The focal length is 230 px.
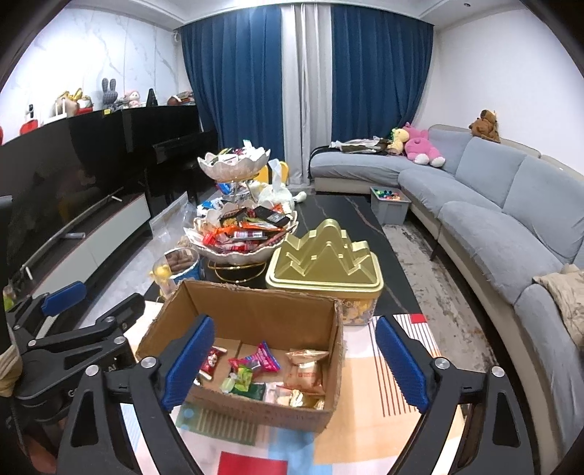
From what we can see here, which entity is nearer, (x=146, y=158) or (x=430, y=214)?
(x=430, y=214)

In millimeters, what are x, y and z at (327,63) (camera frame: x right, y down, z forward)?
(353, -2092, 1832)

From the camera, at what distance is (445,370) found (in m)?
0.066

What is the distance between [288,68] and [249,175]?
222.5 cm

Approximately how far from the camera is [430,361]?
0.240 feet

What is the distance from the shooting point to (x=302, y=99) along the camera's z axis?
81.50 inches

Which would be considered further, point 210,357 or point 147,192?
point 147,192

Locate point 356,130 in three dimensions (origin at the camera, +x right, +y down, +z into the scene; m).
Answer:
(0.701, -1.400, 2.267)

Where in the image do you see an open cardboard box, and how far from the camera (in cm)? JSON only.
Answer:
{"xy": [256, 311], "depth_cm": 31.8}

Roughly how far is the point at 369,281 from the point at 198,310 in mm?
292

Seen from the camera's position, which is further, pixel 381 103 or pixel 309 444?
pixel 381 103

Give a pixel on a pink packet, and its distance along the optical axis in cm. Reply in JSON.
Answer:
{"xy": [261, 360], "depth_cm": 32.4}

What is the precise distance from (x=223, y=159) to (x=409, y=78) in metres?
2.649

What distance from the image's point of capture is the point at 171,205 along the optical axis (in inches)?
21.37

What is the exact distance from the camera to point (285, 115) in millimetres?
2159

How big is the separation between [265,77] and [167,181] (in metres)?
1.537

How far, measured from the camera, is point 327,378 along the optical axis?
292 millimetres

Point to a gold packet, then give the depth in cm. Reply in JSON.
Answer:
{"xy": [305, 373], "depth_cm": 28.8}

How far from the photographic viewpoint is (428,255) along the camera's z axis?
4.204ft

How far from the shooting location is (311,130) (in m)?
2.292

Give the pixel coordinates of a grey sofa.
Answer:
(493, 205)
